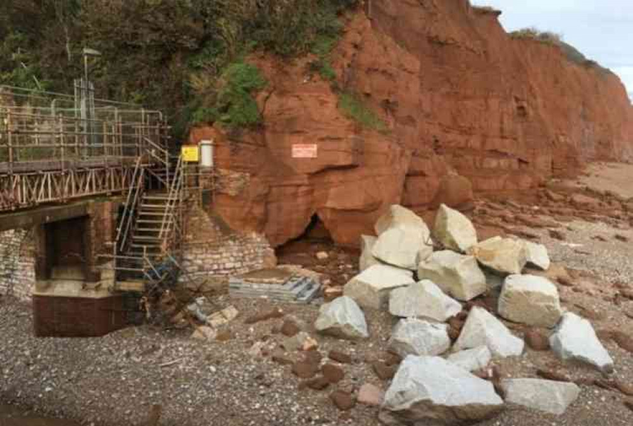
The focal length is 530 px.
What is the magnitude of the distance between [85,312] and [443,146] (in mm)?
16381

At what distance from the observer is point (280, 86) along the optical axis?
581 inches

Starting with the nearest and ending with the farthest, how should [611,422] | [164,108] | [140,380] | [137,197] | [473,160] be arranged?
[611,422] < [140,380] < [137,197] < [164,108] < [473,160]

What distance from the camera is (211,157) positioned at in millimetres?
14172

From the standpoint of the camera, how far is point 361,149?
596 inches

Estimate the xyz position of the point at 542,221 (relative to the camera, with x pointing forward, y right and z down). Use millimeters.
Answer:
(21516, 9140, 333)

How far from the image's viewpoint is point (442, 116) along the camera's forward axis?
76.0 feet

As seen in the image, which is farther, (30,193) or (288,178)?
(288,178)

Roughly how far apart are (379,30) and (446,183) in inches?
231

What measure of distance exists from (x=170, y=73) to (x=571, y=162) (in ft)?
82.0

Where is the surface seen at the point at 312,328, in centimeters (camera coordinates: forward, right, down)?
(1180, -9, 256)

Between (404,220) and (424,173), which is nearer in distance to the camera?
(404,220)

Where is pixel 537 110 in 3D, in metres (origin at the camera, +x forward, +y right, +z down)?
(28.23, 11.73, -5.45)

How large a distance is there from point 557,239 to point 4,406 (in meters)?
17.5

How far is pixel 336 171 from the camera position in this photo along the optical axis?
49.5 ft

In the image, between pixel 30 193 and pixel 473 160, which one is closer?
pixel 30 193

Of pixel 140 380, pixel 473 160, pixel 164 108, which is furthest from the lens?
pixel 473 160

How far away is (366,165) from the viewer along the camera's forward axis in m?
15.3

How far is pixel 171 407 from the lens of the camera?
992 centimetres

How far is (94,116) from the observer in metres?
15.2

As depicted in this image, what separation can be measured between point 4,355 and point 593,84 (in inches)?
1685

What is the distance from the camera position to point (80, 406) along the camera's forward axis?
33.9 ft

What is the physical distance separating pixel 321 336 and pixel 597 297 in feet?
24.2
